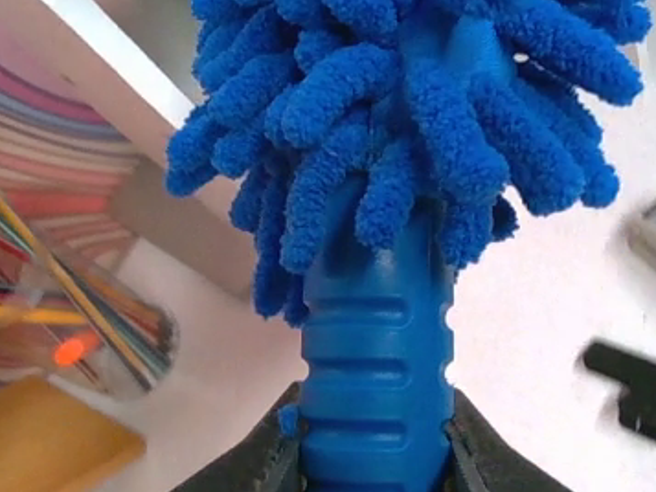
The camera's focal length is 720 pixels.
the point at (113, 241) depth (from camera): 0.680 metres
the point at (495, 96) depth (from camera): 0.096 metres
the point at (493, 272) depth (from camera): 0.478 metres
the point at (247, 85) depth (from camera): 0.109 metres
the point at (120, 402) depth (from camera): 0.577 metres
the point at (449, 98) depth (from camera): 0.095 metres
